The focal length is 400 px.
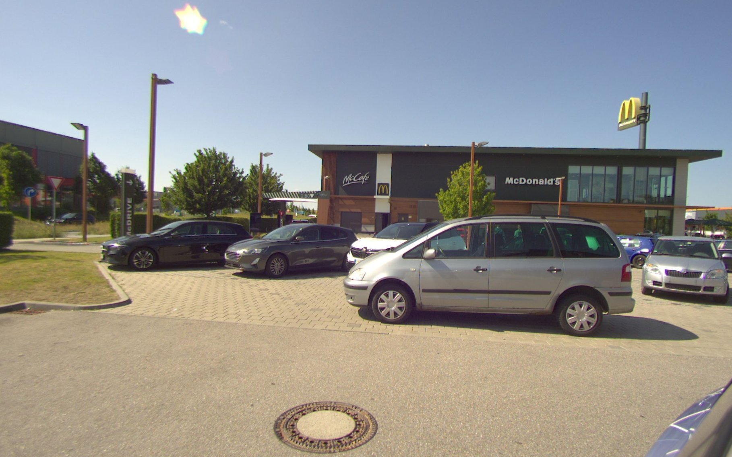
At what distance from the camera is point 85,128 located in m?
20.6

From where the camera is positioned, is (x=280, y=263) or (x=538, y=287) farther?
(x=280, y=263)

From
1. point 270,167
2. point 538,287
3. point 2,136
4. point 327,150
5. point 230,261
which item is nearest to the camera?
point 538,287

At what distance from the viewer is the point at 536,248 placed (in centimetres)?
604

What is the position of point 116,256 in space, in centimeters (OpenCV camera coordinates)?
(-674, 74, 1073)

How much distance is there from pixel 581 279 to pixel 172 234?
10.4m

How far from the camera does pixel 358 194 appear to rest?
4437 centimetres

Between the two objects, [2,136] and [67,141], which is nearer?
[2,136]

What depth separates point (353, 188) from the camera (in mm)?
44405

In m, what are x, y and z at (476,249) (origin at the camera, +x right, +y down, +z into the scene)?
(2.09, 0.38, 7.62)

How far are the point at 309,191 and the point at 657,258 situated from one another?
1775cm

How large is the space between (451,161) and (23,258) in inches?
1476

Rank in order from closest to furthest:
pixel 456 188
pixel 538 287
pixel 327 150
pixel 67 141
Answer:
1. pixel 538 287
2. pixel 456 188
3. pixel 327 150
4. pixel 67 141

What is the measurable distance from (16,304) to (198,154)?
84.0 feet

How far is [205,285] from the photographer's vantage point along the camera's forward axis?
357 inches

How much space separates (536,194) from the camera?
138 feet

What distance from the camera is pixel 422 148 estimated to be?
4165 centimetres

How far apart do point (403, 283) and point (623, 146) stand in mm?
41874

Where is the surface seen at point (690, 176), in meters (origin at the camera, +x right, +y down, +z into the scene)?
(32.45, -4.96, 40.29)

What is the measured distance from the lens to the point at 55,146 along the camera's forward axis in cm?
5789

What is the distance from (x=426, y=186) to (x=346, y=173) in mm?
8965

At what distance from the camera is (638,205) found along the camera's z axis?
40952mm

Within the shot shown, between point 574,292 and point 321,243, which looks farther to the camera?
point 321,243
